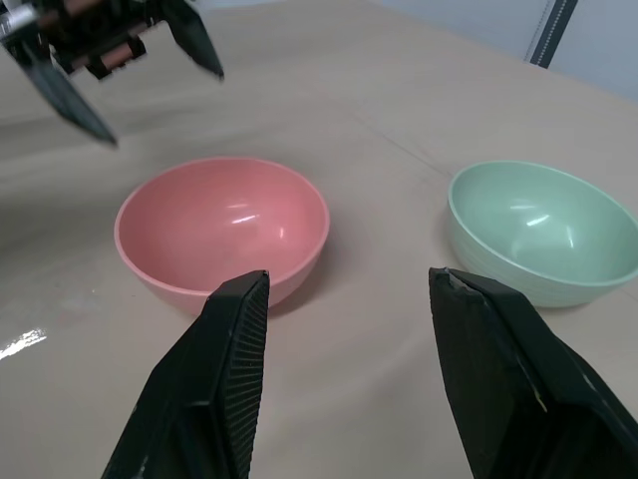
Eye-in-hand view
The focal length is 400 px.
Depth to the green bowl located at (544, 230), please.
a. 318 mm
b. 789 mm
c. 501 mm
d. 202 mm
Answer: a
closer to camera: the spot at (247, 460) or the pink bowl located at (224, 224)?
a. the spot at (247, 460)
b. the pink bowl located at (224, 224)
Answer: a
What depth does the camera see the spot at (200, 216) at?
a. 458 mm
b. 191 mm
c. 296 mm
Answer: c
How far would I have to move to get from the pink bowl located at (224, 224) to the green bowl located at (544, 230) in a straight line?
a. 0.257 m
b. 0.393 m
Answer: a
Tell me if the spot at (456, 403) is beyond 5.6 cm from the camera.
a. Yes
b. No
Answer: a
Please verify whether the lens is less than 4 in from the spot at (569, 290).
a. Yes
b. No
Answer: b
